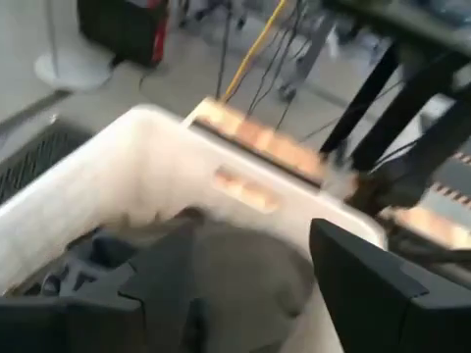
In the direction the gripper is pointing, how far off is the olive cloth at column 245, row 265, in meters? 0.156 meters
